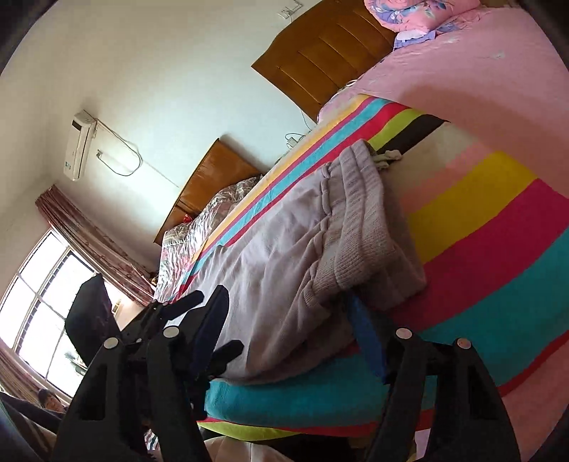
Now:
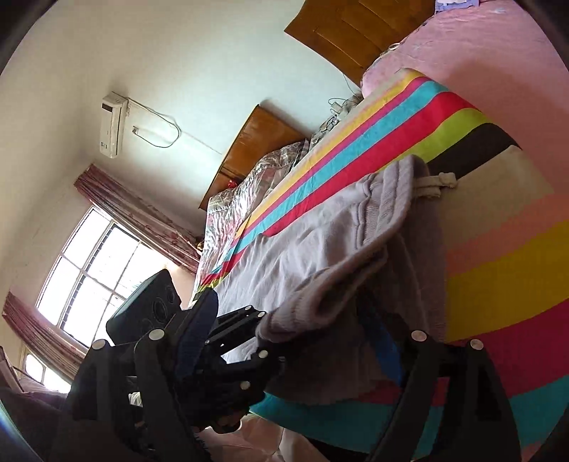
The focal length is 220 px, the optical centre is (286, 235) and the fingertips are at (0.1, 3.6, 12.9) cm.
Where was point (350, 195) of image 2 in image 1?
[310, 182]
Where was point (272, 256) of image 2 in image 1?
[231, 259]
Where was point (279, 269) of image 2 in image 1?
[241, 264]
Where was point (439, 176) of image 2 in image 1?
[386, 153]
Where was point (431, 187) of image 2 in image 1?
[381, 162]
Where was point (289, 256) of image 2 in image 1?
[252, 248]
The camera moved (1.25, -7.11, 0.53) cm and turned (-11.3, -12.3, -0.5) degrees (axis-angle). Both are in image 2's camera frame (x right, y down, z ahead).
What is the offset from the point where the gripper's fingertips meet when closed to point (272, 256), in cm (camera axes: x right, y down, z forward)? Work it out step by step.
In image 1: (231, 259)
Lens distortion: small
With the camera's turn undone = (231, 259) rotated by (11.3, 12.3, 0.5) degrees = (280, 215)
Parallax in y = 215 - 256 = -41 px
Pixels from centre = 215 - 235 = -20 px
Depth = (focal length * move down - pixels from centre * move ahead) / parallax = (220 * (-7.11) - (-20) * 0.53) / (-41) = (-1564.2 - (-10.6)) / (-41) = -1553.6 / (-41) = 37.9 cm
Right of the camera = (x - centre x) * depth / focal length = (272 - 286) * 37.9 / 220 = -2.4 cm
Down from the camera = (y - centre y) * depth / focal length = (256 - 235) * 37.9 / 220 = 3.6 cm
From the fingertips = (right, down, depth) - fingertips = (-2.4, 3.6, 37.9) - (0.1, 3.6, 12.9) = (-2.5, 0.0, 25.0) cm
Between the fingers? no
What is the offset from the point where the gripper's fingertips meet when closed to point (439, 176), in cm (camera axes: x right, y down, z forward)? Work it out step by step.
In image 1: (386, 153)
Lens distortion: large, but it mostly cancels out here
With the camera's turn undone = (386, 153) rotated by (11.3, 12.3, 0.5) degrees = (468, 83)
Parallax in y = 83 - 176 = -93 px
Pixels from centre = 83 - 235 = -152 px
Depth = (focal length * move down - pixels from centre * move ahead) / parallax = (220 * (-7.11) - (-152) * 0.53) / (-93) = (-1564.2 - (-80.56)) / (-93) = -1483.64 / (-93) = 16.0 cm
Right of the camera: about 14.1 cm
Down from the camera: about -5.4 cm
From the fingertips = (right, down, depth) - fingertips = (14.1, -5.4, 16.0) - (0.1, 3.6, 12.9) = (14.0, -9.0, 3.1) cm
Between the fingers? no
